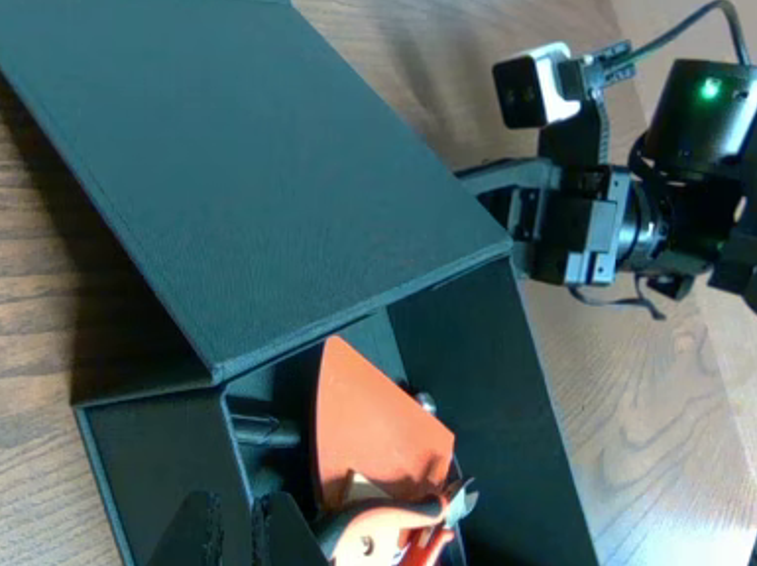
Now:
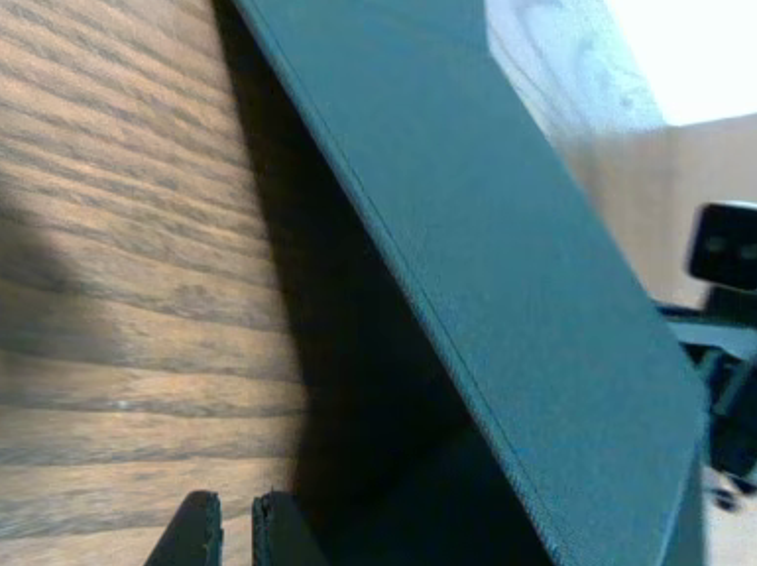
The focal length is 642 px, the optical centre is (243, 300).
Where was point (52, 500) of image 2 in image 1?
out of view
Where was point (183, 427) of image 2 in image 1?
out of view
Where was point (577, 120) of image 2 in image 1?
out of view
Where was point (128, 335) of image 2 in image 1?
out of view
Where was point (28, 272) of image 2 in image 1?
out of view
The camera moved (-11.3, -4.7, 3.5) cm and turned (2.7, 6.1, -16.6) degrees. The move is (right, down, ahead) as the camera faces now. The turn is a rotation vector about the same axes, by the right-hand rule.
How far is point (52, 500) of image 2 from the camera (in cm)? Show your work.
Match in image 1: out of view, so can't triangulate
Estimated depth ~ 12.0 cm
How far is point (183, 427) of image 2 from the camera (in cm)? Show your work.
Match in image 1: out of view, so can't triangulate
Estimated depth ~ 14.7 cm
